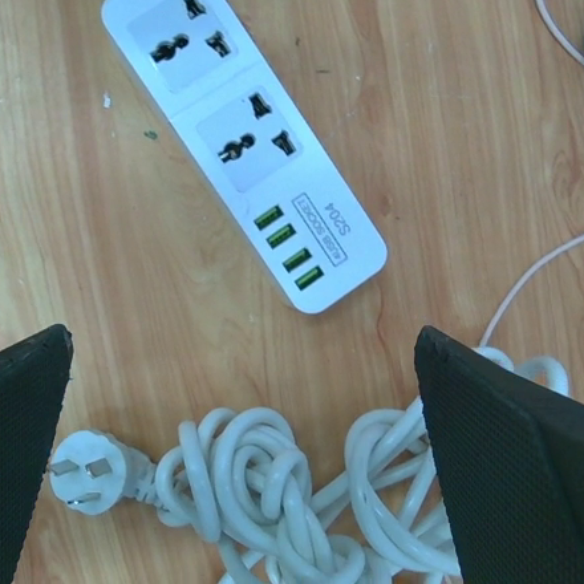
**Question:** Sliding the camera sideways to get the white power strip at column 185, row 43 out of the shot quickest, which way should it move, left or right?
**Answer:** right

**Question:** If a crop mistakenly cut the white plug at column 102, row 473 out of the photo, which half was removed, left or right?
**Answer:** left

